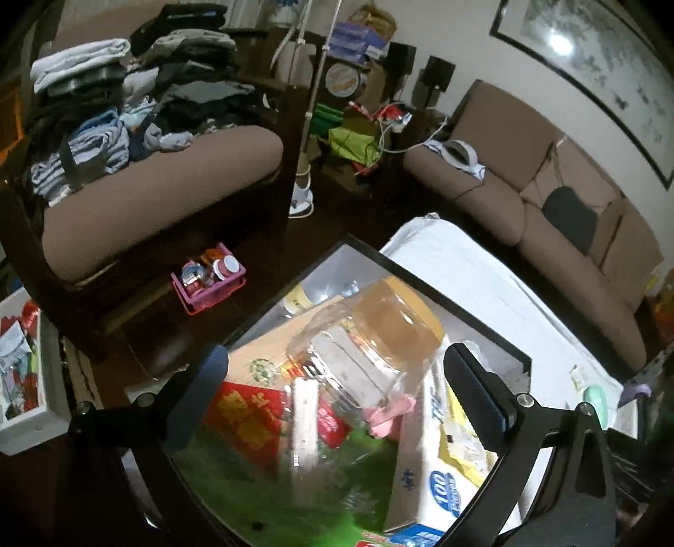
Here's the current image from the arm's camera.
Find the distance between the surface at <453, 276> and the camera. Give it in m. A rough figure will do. 0.48 m.
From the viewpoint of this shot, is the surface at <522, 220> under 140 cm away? Yep.
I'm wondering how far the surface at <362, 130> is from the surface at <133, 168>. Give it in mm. 1071 mm.
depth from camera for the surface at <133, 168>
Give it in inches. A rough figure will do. 17 in.
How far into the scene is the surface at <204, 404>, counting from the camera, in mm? 78 mm.
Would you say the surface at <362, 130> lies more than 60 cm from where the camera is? Yep.
